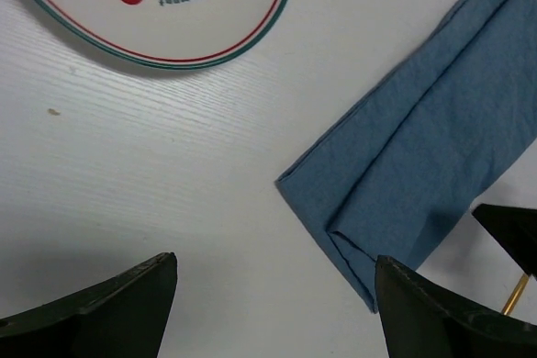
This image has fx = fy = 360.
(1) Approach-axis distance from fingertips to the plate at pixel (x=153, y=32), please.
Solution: I'd say 7.0 in.
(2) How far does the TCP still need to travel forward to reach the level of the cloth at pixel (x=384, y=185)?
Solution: Still 7.4 in.
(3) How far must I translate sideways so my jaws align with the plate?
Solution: Best guess: 3.5 in left.
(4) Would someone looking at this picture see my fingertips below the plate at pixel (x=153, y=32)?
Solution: Yes.
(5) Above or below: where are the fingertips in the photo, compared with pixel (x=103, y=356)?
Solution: In the photo, the fingertips are above pixel (x=103, y=356).
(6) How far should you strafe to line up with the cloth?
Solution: My estimate is 4.2 in right.
